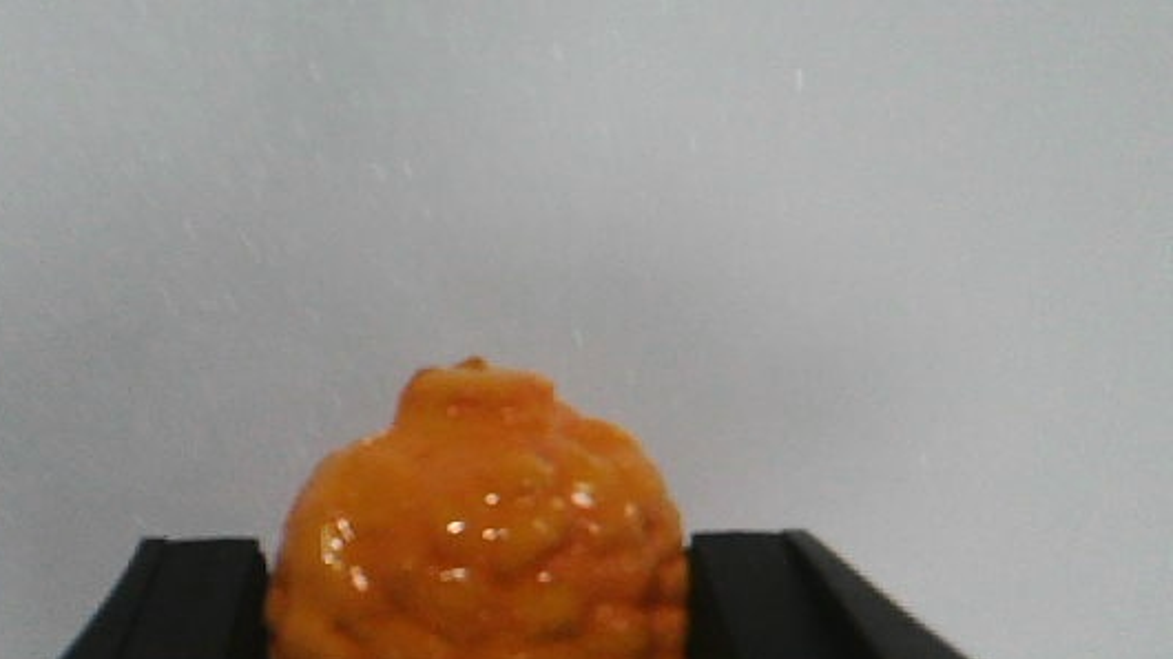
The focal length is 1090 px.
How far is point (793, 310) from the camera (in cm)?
17.6
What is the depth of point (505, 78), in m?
0.18
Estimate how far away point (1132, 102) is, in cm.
17.8
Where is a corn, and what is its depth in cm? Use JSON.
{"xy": [476, 595], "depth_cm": 9.6}
